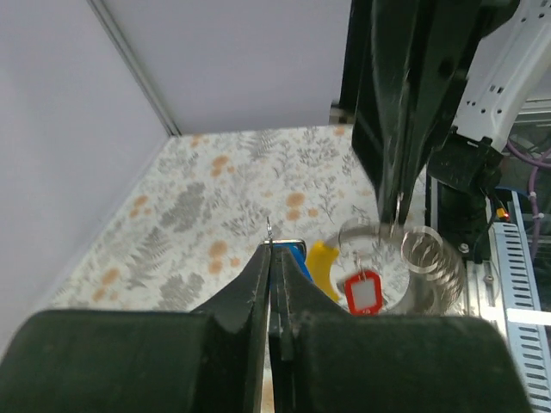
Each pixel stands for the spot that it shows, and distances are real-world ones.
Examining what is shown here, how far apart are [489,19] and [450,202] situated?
0.393 m

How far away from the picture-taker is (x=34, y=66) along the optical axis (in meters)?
0.669

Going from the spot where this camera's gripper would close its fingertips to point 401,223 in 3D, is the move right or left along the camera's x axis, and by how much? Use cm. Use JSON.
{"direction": "right", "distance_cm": 6.8}

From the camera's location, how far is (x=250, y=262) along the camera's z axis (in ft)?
0.385

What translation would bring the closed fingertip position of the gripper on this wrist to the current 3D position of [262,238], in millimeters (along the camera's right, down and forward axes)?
(-26, 34, 486)

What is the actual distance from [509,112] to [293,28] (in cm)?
47.8

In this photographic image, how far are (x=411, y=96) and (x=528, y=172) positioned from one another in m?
0.530

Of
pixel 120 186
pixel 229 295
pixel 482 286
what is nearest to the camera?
pixel 229 295

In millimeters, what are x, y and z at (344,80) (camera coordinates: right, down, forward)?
(44, -86, 219)

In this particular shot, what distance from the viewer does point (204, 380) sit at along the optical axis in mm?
34

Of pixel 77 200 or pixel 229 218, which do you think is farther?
pixel 77 200

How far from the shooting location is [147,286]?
0.638 meters

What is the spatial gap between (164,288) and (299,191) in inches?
12.69

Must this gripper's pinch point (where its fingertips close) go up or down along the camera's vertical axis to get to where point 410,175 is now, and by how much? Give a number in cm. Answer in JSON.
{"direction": "up", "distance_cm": 3.7}

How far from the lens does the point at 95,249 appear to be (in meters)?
0.759

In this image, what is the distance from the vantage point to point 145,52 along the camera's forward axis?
860 millimetres

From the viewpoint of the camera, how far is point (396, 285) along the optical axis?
50.0cm

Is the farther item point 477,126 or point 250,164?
point 250,164

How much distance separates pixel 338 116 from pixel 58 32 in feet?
2.524

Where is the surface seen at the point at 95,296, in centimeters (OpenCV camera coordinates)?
(-36.2, 16.9, 65.9)

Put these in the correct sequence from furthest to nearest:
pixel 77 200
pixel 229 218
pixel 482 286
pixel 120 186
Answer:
1. pixel 120 186
2. pixel 77 200
3. pixel 229 218
4. pixel 482 286

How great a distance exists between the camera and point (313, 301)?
0.277 ft

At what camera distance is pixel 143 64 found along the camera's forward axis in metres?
0.890

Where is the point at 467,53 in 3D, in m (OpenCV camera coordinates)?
(0.105, -0.087, 0.183)

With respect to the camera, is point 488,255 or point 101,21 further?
point 101,21

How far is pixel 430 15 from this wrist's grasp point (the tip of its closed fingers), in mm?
139

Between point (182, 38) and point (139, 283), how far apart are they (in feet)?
1.907
